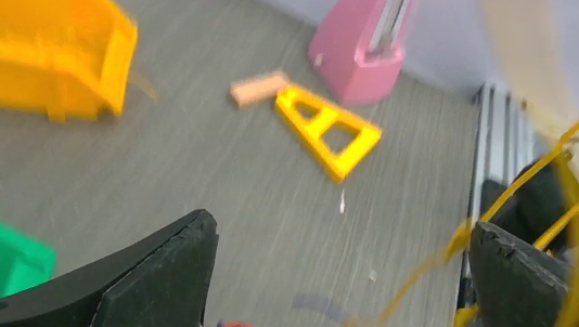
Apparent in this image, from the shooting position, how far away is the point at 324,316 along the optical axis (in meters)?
0.43

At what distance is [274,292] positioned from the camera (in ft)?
1.42

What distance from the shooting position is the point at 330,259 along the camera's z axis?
46.7cm

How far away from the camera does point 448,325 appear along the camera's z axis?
455 mm

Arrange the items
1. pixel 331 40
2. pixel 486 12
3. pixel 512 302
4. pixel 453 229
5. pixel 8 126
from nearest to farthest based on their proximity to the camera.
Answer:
pixel 512 302, pixel 8 126, pixel 453 229, pixel 331 40, pixel 486 12

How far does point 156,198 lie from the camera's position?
46.0cm

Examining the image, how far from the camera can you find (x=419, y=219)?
0.53 metres

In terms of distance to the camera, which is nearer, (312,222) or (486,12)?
(312,222)

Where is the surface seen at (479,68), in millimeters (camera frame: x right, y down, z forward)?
(303, -152, 715)

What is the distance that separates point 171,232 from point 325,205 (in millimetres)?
385

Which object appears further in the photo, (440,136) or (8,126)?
(440,136)

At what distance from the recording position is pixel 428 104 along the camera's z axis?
66.2cm

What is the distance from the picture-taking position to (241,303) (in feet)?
1.37

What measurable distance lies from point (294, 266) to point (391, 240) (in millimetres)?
117

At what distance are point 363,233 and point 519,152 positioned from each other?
1.035 feet

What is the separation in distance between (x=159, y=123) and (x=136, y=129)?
0.081 feet

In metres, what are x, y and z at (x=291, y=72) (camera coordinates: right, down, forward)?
(0.004, -0.119, 0.619)
